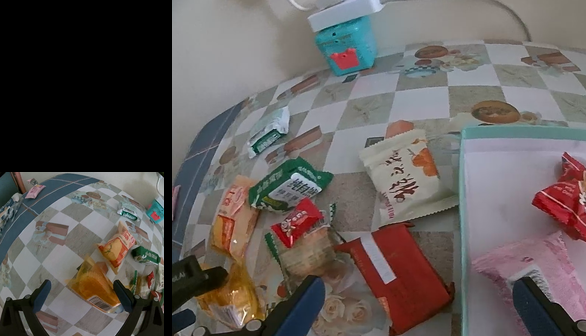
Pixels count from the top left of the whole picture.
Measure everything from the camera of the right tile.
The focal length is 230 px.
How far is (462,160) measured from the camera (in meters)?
0.16

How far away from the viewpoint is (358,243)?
5.73 inches

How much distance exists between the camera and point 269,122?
11.85 inches

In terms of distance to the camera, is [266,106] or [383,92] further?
[266,106]

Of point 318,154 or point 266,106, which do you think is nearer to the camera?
point 318,154

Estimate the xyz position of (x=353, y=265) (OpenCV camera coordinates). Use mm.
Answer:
(-22, 77, 169)

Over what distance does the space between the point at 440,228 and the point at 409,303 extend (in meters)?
0.07

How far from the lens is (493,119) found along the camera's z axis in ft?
0.69

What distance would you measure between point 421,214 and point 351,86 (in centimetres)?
24.4

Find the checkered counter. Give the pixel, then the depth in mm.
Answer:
(486, 73), 264 mm

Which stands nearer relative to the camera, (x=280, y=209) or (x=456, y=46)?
(x=280, y=209)

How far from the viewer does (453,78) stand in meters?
0.27

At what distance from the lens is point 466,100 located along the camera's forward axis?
24.0 centimetres

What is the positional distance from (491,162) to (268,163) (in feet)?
0.90

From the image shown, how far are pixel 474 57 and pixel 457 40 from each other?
0.07 metres

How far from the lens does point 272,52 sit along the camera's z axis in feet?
1.32

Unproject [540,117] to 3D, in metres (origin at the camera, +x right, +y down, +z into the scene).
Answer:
(0.168, -0.064, 0.197)

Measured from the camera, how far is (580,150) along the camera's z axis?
153mm
